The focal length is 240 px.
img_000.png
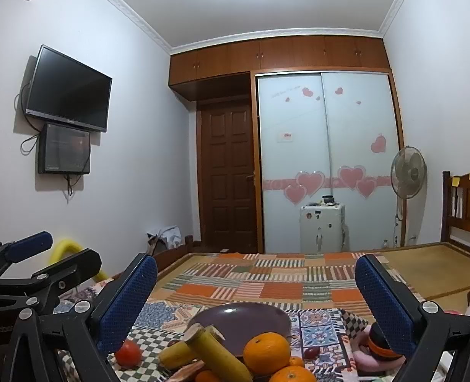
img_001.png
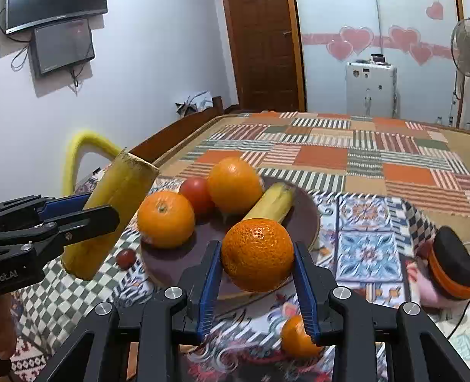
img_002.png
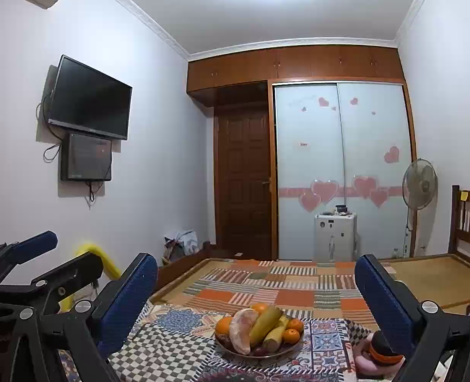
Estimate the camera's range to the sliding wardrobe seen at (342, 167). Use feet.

Roughly 7.2 feet

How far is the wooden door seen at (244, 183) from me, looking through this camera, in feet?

Roughly 10.3 feet

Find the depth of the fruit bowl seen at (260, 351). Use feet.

Roughly 1.3 feet

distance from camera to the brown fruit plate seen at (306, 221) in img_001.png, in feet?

Roughly 0.8 feet

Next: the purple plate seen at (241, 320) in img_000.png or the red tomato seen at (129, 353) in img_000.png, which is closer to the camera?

The red tomato

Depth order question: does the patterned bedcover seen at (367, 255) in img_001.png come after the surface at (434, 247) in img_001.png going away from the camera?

No

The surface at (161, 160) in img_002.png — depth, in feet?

Roughly 7.4 feet

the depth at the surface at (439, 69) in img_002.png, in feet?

Roughly 3.8 feet

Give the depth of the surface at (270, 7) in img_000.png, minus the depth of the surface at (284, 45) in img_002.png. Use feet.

-1.6 feet

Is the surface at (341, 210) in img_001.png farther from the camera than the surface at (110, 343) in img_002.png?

Yes

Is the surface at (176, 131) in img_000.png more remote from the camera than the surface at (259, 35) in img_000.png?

Yes

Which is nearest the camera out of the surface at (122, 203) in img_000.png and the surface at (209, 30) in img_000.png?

The surface at (122, 203) in img_000.png

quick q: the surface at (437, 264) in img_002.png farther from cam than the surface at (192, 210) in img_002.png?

No

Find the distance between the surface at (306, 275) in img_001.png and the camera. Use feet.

Roughly 0.3 feet

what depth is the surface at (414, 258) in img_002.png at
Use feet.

Roughly 4.1 feet

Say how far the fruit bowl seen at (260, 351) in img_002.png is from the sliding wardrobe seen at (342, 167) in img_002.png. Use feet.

Roughly 7.1 feet

